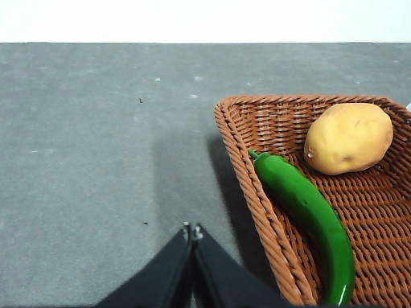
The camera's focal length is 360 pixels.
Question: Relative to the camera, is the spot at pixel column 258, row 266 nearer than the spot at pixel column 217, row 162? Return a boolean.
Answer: True

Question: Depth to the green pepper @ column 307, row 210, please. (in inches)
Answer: 10.7 inches.

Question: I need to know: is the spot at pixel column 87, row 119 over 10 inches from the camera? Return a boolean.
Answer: True

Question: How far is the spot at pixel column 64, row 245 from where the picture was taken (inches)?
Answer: 10.5 inches.

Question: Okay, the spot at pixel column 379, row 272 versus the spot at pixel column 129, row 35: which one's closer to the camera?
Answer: The spot at pixel column 379, row 272.

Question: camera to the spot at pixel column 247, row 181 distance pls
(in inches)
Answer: 9.8 inches.

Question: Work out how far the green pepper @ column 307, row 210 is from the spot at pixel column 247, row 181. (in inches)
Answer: 2.3 inches.

